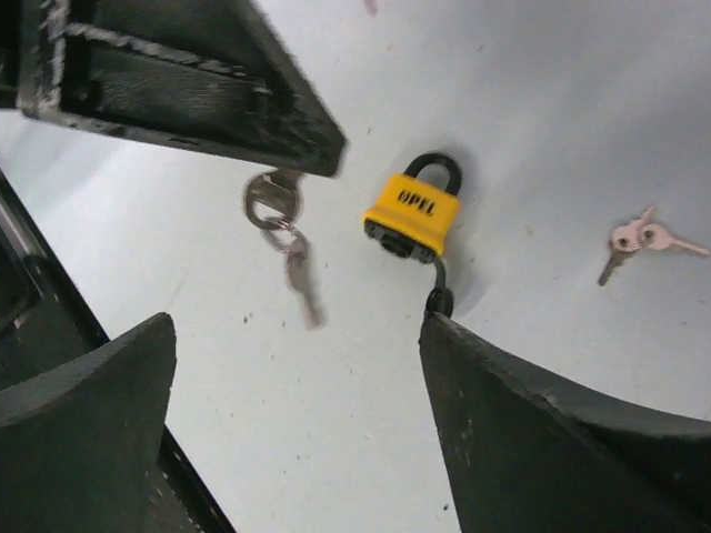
Tallying items from right to left across the image, does the padlock get tallied before the key seen at <657, 238>?

No.

Picture this frame reflected across its horizontal center line. On which side of the padlock, right or left, does the key seen at <657, 238> land?

Right.

